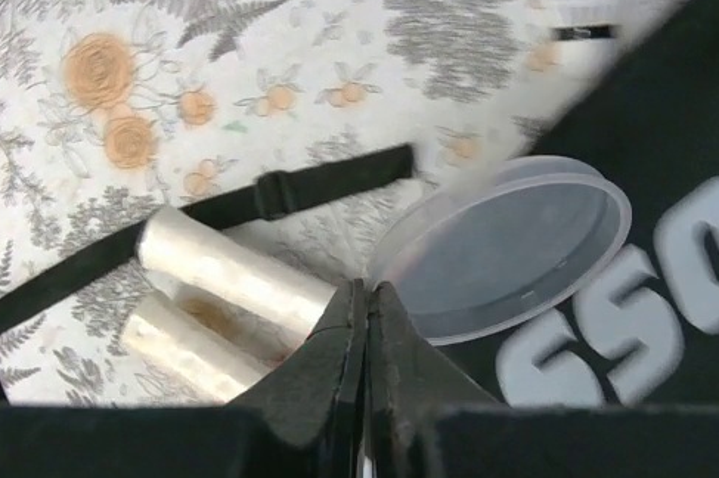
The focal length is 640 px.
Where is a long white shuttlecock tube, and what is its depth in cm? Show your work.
Position in the image: (169, 337)
Edges: (176, 375), (208, 329)
Size in the image = sqrt((208 - 176)**2 + (375 - 329)**2) = 56 px
Real size ~ 2.4 cm
Distance = focal length * real size / size in the image = 640 * 2.4 / 56 = 27.4 cm
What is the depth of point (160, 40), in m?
0.327
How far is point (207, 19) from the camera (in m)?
0.324
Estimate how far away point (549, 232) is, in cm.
15.2
